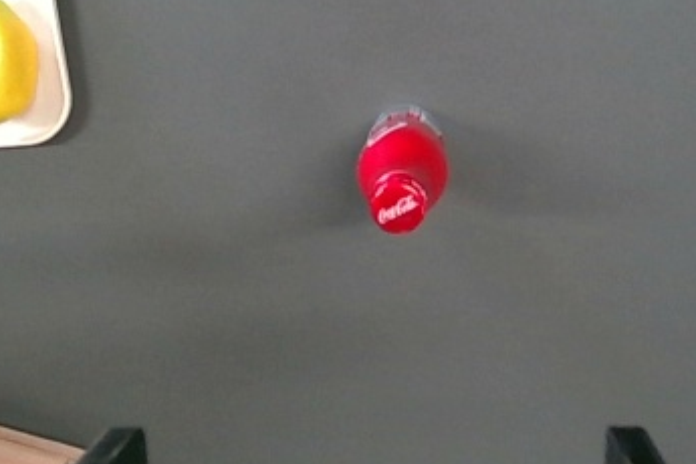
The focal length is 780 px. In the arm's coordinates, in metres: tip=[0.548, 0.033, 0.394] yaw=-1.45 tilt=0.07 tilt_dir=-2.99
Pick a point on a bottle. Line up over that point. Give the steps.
Bottle: pixel (400, 162)
Going straight down, the gripper lands at: (397, 196)
Offset right in the image ~ 0.000 m
Offset up in the image ~ 0.010 m
Image right, in the arm's axes = (cos(yaw), sin(yaw)) = (cos(-1.45), sin(-1.45)) = (0.121, -0.993)
Image up, in the arm's axes = (-sin(yaw), cos(yaw)) = (0.993, 0.121)
Move = offset right * image right + offset up * image up = 0.000 * (0.121, -0.993) + 0.010 * (0.993, 0.121) = (0.010, 0.001) m
Target = tip + move = (0.548, 0.033) + (0.010, 0.001) = (0.558, 0.034) m
Distance to move = sqrt(0.010**2 + 0.001**2) = 0.010 m
Lined up to begin with (within 0.02 m)? 0.010 < 0.02, so yes
